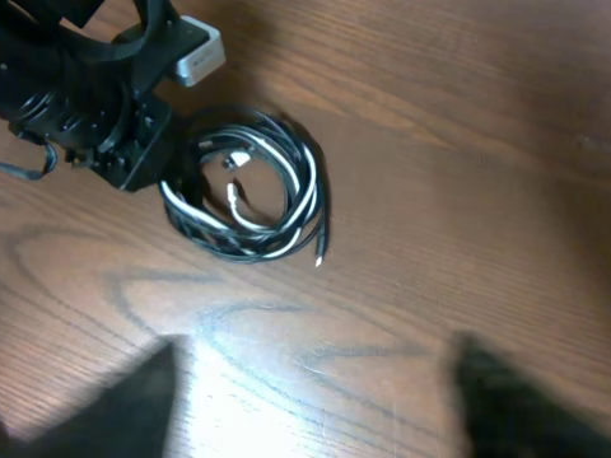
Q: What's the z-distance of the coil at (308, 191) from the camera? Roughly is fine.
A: 0.36 meters.
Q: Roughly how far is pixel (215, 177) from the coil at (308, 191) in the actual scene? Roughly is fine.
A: 0.09 meters.
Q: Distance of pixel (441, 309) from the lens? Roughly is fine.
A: 0.36 meters.
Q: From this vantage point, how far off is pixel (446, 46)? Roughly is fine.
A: 0.39 meters.
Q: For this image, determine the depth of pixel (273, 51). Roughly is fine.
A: 0.40 meters.
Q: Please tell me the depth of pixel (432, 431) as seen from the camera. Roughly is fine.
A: 0.35 meters.
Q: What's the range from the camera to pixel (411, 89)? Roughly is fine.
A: 0.39 meters.
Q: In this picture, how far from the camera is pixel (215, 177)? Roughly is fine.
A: 0.39 meters.
